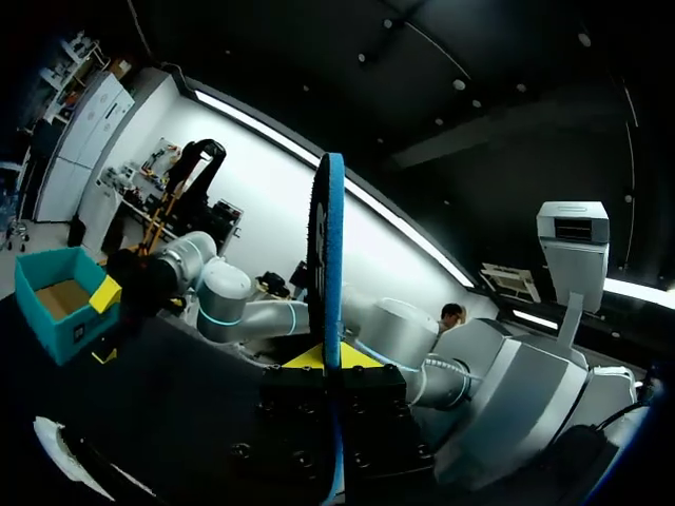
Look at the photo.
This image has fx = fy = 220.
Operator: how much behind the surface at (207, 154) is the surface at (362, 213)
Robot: About 1.58 m
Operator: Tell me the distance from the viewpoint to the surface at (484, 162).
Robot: About 2.01 m
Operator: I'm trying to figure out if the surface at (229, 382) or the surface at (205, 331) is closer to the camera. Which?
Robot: The surface at (205, 331)
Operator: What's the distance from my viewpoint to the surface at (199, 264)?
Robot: About 0.38 m
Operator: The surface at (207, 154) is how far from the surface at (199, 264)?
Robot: About 2.15 m
